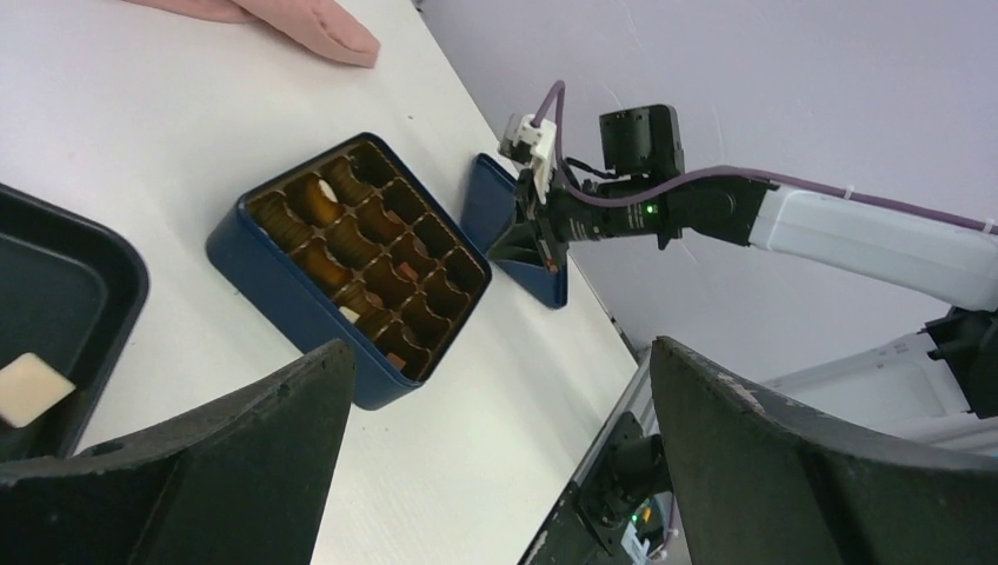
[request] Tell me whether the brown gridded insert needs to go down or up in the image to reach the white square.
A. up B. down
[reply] B.
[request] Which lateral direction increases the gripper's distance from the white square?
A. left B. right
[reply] B.
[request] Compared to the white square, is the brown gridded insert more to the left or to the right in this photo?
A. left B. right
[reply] B.
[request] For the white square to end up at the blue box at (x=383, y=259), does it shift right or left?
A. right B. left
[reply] A.
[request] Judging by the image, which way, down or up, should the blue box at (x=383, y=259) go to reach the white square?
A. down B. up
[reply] A.
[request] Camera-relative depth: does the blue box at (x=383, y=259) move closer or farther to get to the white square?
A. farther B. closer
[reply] B.
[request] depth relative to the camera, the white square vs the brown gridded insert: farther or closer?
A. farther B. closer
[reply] B.
